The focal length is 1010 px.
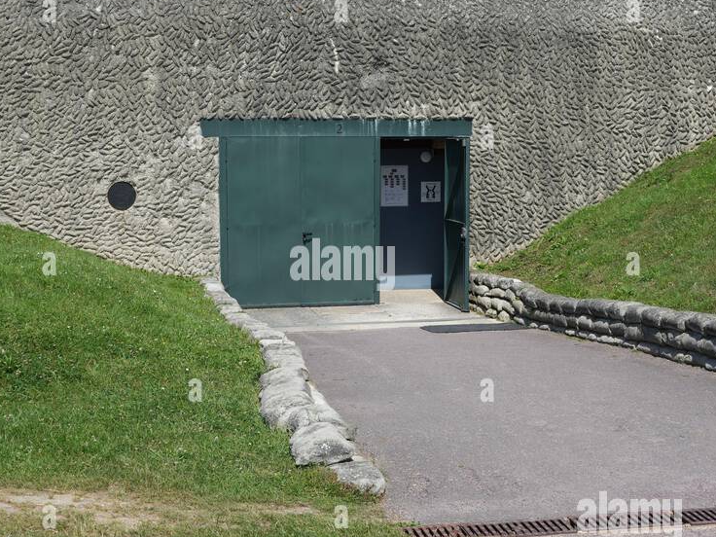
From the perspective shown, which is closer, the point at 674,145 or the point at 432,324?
the point at 432,324

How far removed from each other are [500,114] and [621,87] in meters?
2.52

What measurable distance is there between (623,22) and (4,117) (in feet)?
36.8

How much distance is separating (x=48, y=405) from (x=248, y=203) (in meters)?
9.26

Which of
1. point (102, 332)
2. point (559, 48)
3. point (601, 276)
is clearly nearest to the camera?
point (102, 332)

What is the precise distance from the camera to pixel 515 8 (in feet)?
60.7

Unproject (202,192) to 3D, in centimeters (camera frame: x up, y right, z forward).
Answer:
(131, -266, 1734)

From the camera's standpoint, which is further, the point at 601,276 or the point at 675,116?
the point at 675,116

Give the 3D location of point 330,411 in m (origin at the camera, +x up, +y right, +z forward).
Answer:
(-1.22, -0.24, 8.59)

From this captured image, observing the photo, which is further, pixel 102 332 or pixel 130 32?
pixel 130 32

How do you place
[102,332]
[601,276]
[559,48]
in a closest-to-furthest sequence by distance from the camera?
[102,332] < [601,276] < [559,48]

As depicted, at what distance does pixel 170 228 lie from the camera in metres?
17.3

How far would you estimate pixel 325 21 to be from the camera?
17513mm

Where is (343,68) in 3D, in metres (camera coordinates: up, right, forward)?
(3.45, -0.25, 17.64)

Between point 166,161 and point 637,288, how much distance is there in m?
7.96

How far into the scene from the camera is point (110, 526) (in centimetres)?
618

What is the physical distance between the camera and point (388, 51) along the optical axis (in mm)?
17793

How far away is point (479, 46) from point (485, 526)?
12.9 meters

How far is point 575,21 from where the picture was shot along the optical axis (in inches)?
741

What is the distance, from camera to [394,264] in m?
19.5

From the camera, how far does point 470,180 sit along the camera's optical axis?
60.8 ft

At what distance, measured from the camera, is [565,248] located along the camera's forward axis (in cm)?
1795

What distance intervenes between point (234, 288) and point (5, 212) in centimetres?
402
